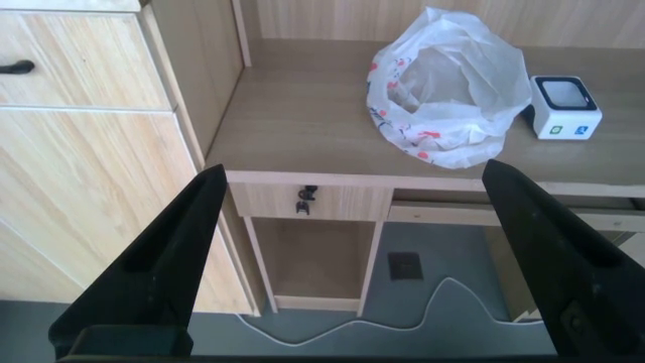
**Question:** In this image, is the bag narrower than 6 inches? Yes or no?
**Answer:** no

